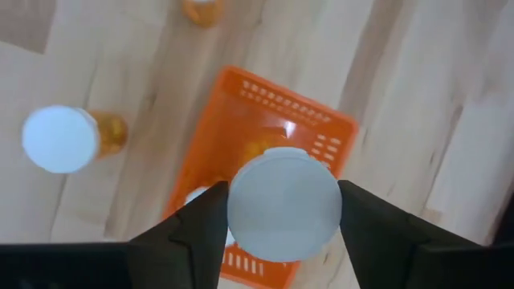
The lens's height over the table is 24.8 centimetres.
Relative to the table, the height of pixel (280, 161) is 15.5 centimetres.
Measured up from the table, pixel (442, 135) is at 0.0 centimetres.
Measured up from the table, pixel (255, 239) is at 15.4 centimetres.
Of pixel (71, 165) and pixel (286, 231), pixel (286, 231) is higher.
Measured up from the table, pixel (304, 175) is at 15.6 centimetres.
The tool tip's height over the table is 14.3 centimetres.
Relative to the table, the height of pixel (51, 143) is 6.6 centimetres.
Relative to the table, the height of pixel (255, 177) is 15.4 centimetres.
